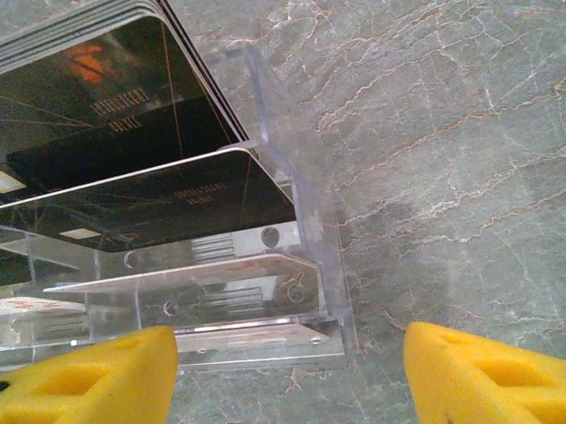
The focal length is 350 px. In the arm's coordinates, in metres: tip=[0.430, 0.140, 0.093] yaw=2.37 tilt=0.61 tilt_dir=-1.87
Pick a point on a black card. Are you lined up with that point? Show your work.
Black card: pixel (110, 212)
Going straight down, the gripper lands at: (333, 296)
Gap right in the picture ~ -0.059 m
Gap up in the picture ~ 0.035 m
Picture right, in the arm's axes = (cos(yaw), sin(yaw)) = (cos(2.37), sin(2.37)) = (-0.717, 0.697)
Picture up, in the arm's axes = (-sin(yaw), cos(yaw)) = (-0.697, -0.717)
Move = gap right * picture right + gap up * picture up = -0.059 * (-0.717, 0.697) + 0.035 * (-0.697, -0.717) = (0.018, -0.066) m
Target = tip + move = (0.430, 0.140) + (0.018, -0.066) = (0.448, 0.074) m
Distance to move = sqrt(0.018**2 + (-0.066)**2) = 0.068 m
Lined up (within 0.02 m)? 0.068 >= 0.02, so no
